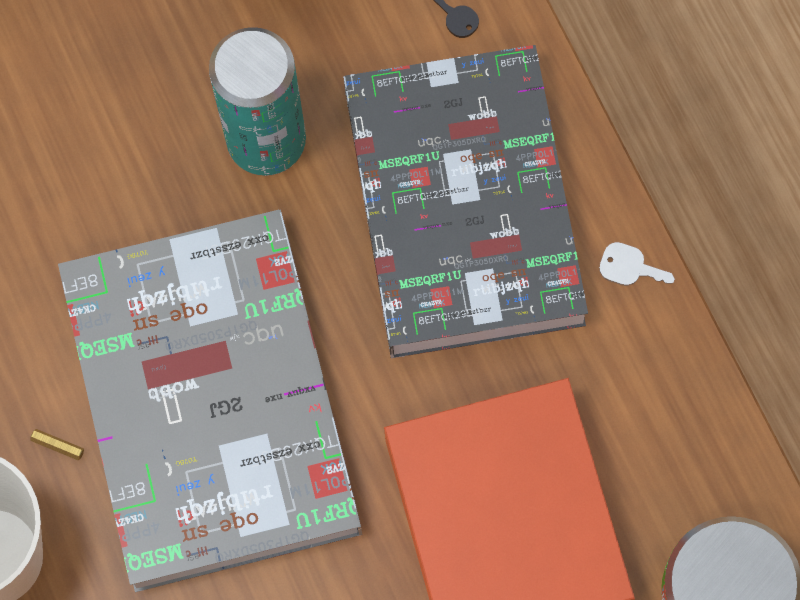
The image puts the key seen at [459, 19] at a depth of 1.7 metres.
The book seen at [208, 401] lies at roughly 1.6 metres from the camera.
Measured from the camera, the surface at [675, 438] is 1.6 metres away.
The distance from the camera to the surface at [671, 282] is 1.7 metres.
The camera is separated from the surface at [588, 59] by 2.4 metres.
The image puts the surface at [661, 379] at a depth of 1.6 metres.
